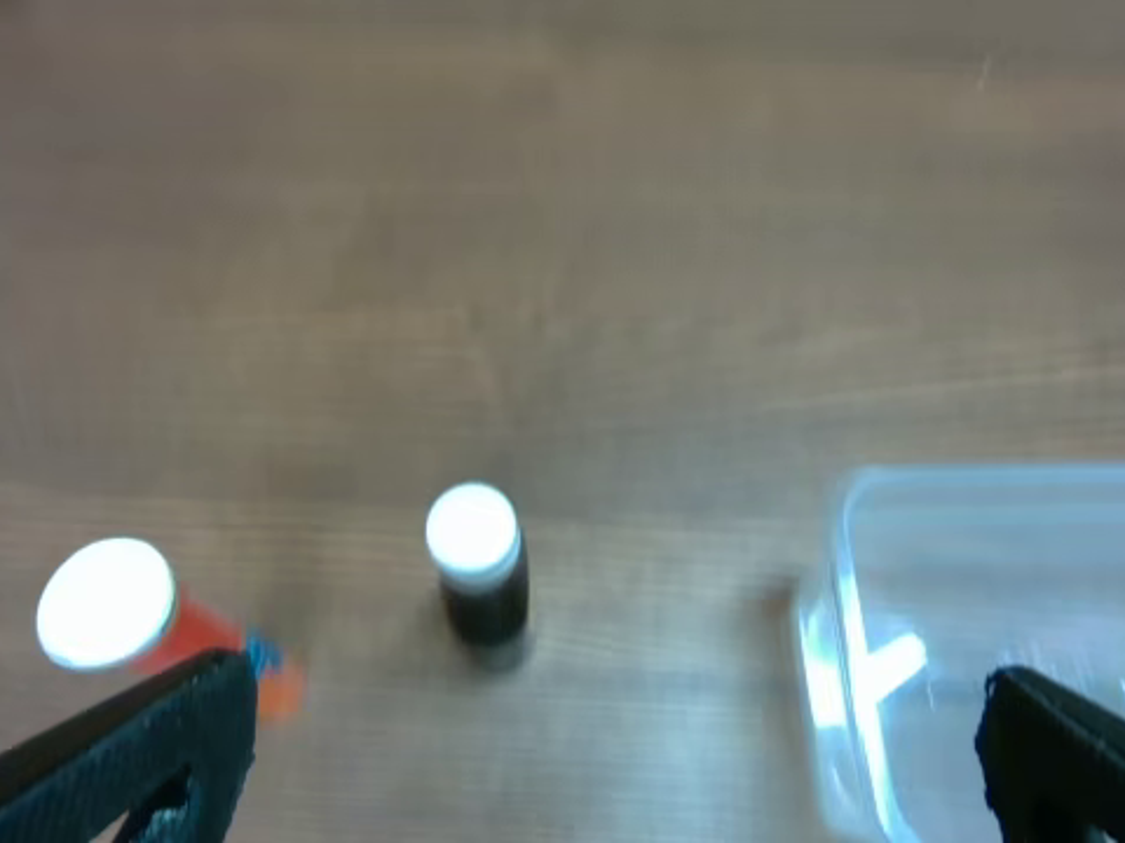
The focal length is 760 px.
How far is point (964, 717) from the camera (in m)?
0.329
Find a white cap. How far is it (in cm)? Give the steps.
Pixel: (108, 593)
Edges: (38, 605), (174, 605)
Size in pixels = 174 − 38 = 136 px
True size ≈ 3.6 cm
Depth = focal length × true size ÷ size in pixels = 760 × 3.6 ÷ 136 = 20.1 cm
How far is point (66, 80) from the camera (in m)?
0.499
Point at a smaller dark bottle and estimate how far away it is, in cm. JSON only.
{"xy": [474, 537], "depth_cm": 24.5}
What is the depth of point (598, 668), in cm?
33.3
